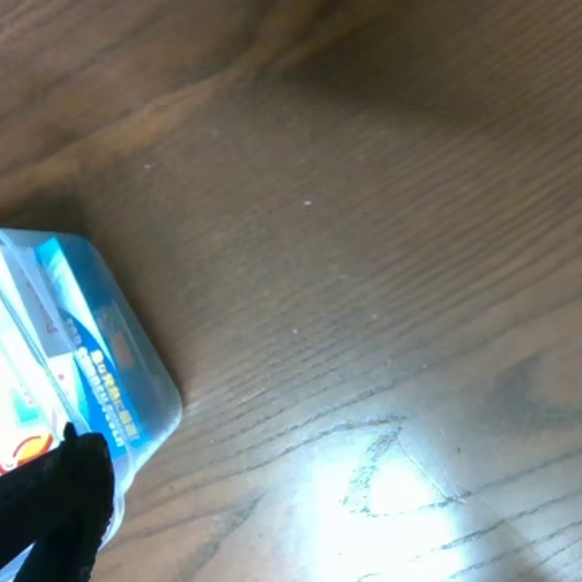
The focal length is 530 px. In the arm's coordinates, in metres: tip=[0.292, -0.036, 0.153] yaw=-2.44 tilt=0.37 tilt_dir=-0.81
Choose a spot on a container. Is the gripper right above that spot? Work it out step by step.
Container: pixel (4, 332)
Spot straight below the gripper: (379, 338)
Gap right in the picture ≈ -0.141 m
Gap up in the picture ≈ 0.012 m
Picture right, in the arm's axes = (cos(yaw), sin(yaw)) = (cos(-2.44), sin(-2.44)) = (-0.764, -0.645)
Picture up, in the arm's axes = (-sin(yaw), cos(yaw)) = (0.645, -0.764)
Move = gap right × picture right + gap up × picture up = -0.141 × (-0.764, -0.645) + 0.012 × (0.645, -0.764) = (0.115, 0.082) m
Target = tip + move = (0.292, -0.036) + (0.115, 0.082) = (0.407, 0.046) m
Length of the move = √(0.115² + 0.082²) = 0.141 m
Lined up (within 0.02 m)? 0.141 ≥ 0.02, so no
